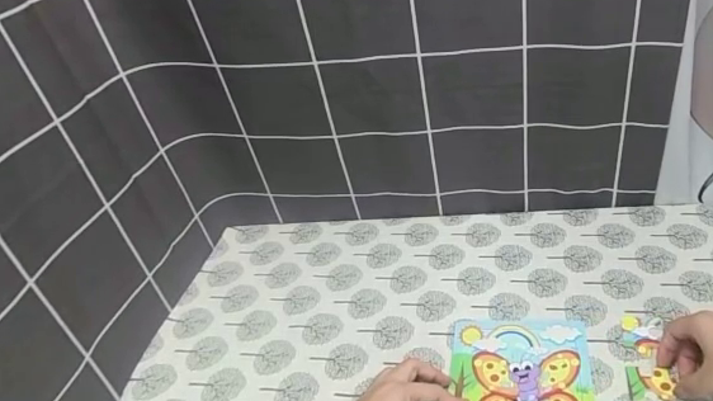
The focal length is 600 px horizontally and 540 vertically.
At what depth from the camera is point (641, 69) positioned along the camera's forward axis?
2.131 feet

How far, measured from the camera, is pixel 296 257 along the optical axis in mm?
873

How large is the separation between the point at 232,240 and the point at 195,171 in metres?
0.137

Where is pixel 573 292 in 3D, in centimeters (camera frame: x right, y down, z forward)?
(26.0, 12.2, 71.7)

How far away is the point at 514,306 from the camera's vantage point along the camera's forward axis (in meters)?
0.721

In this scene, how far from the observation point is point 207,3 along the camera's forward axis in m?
0.661

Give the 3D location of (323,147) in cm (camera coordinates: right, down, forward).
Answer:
(-4.5, -8.3, 83.3)

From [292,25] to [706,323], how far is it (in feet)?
1.797

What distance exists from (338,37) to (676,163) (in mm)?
471

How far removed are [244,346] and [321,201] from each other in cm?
25.1

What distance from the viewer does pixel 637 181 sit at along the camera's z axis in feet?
2.530

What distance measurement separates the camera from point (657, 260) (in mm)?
723

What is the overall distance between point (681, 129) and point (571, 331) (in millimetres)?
308

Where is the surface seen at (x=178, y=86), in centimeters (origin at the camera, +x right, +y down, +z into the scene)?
(-21.9, -15.8, 75.4)

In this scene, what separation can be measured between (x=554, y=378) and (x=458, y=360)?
0.342 feet

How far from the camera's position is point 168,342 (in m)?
0.794

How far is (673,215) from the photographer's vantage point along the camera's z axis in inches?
30.36

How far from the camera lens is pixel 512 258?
0.782m
